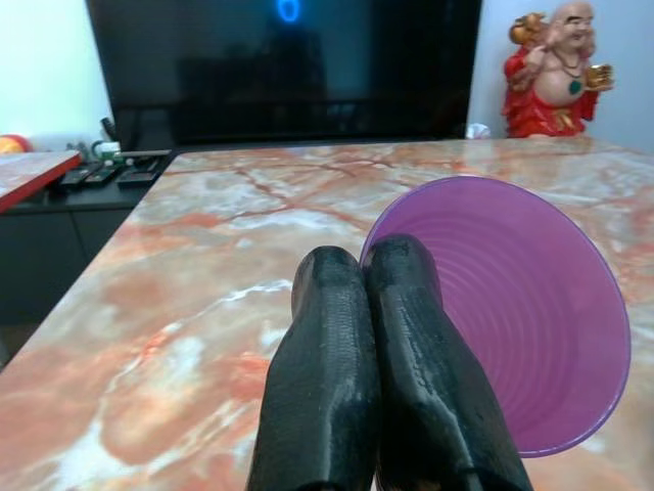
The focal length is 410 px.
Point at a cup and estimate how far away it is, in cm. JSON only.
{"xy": [520, 328], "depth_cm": 13.9}
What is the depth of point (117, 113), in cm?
114.2
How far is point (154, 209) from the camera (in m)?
0.535
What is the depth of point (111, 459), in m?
0.212
